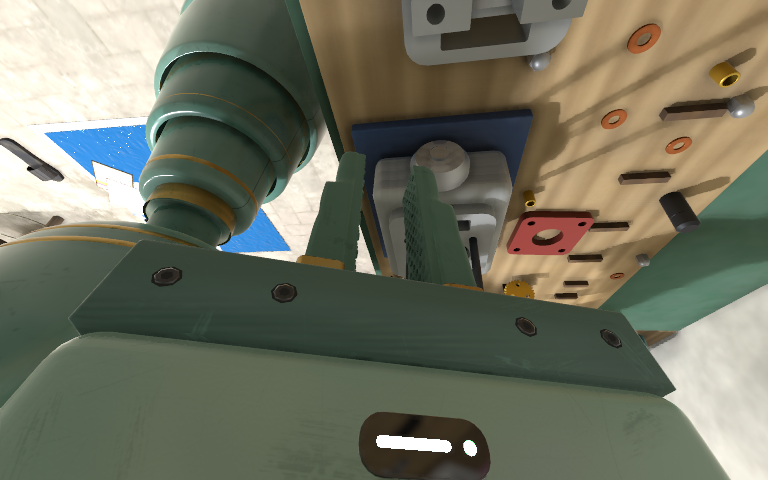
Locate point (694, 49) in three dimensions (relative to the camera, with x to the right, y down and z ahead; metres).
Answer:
(0.225, -0.138, 0.227)

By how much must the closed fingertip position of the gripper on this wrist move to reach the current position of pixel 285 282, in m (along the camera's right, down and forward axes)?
(-0.020, 0.038, -0.088)

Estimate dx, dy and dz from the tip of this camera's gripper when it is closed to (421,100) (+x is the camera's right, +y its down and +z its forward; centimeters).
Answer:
(3.2, -9.1, 12.2)

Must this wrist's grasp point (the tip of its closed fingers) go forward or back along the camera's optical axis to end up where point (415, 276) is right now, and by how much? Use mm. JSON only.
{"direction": "back", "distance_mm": 44}

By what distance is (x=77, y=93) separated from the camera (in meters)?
1.195

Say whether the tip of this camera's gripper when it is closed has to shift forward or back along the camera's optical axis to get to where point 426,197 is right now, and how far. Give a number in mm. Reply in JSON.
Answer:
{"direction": "back", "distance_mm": 26}

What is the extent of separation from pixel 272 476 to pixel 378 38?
265 mm

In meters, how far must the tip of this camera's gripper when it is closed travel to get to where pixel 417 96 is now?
0.154

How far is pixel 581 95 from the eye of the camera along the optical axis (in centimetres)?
26.0

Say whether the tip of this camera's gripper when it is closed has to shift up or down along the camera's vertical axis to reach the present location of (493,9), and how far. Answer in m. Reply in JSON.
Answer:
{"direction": "up", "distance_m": 0.101}

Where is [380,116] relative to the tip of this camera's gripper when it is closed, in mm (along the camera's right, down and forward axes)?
(-4, -83, 137)

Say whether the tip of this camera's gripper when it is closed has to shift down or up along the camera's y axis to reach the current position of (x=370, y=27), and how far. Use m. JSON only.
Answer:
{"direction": "up", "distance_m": 0.125}

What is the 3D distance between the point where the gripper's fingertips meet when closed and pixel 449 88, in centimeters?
15.7

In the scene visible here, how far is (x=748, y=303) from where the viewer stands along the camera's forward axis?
56.1 centimetres

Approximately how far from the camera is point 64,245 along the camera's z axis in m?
0.285

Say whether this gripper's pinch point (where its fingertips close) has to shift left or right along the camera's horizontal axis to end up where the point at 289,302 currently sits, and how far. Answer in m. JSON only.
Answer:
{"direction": "left", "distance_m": 0.018}

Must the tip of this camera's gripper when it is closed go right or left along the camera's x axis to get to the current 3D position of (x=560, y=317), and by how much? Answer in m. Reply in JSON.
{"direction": "right", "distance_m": 0.040}

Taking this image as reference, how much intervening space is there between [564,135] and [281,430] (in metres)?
0.333

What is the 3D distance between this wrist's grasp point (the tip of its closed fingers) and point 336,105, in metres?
0.165

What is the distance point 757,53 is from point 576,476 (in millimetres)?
347
